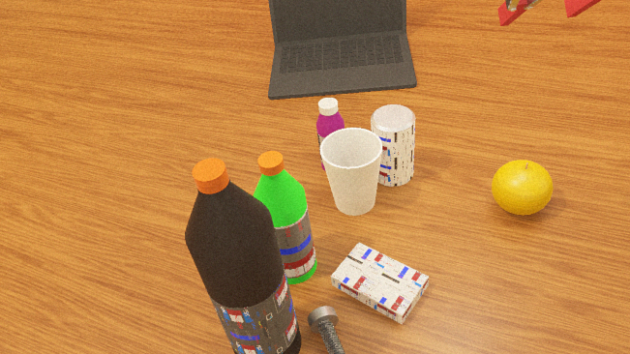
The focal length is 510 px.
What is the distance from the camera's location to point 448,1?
1273mm

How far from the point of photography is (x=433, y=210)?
79.6cm

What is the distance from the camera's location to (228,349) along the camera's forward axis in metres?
0.661

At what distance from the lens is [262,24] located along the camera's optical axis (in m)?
1.301

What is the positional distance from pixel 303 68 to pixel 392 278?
0.572m

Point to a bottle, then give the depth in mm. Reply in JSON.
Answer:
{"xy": [287, 217], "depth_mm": 628}

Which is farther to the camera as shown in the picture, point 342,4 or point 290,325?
point 342,4

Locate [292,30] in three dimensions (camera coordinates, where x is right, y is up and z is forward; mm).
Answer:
(-51, 335, 1169)

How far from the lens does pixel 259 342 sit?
57.5 centimetres

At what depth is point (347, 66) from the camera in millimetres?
1091

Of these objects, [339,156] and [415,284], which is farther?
[339,156]

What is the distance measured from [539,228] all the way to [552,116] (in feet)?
0.875

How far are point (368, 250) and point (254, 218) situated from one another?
0.288 m

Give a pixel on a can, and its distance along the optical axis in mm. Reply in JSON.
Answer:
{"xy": [395, 143], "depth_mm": 772}

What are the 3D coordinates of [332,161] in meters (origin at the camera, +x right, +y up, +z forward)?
(0.027, 0.025, 0.796)

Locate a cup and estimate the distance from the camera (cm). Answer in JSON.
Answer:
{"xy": [355, 180], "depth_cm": 73.7}

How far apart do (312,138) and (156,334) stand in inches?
17.43

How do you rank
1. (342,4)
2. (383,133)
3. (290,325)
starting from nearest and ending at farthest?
(290,325)
(383,133)
(342,4)

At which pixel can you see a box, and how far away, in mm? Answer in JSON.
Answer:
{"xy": [380, 281], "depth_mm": 686}

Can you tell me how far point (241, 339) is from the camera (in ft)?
1.873

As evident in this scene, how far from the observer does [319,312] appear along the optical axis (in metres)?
0.644
